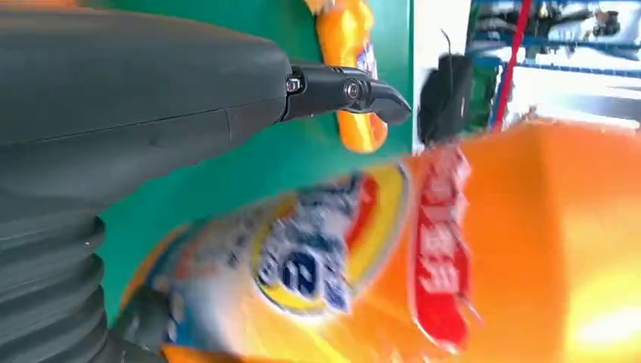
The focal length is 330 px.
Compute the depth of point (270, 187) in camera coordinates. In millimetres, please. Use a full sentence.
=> From the viewpoint of this photo, point (270, 187) is 439 mm away.
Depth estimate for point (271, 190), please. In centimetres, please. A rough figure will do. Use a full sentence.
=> In this image, the depth of point (271, 190) is roughly 44 cm.
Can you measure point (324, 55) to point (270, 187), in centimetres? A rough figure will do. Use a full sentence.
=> The vector from point (324, 55) to point (270, 187) has a length of 20 cm.
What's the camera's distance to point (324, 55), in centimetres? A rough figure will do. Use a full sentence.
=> In camera coordinates, point (324, 55) has a depth of 44 cm.
